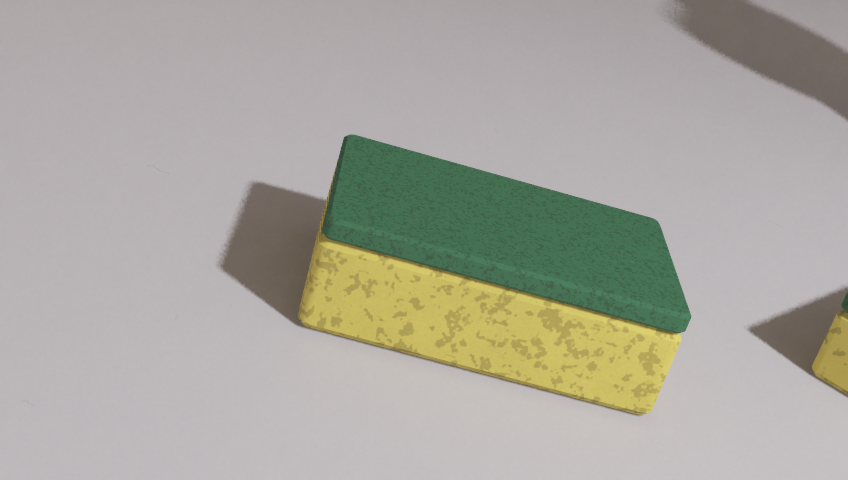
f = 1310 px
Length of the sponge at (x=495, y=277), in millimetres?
Looks like 96 mm.

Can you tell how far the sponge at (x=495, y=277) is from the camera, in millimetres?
Somewhere near 328 mm.

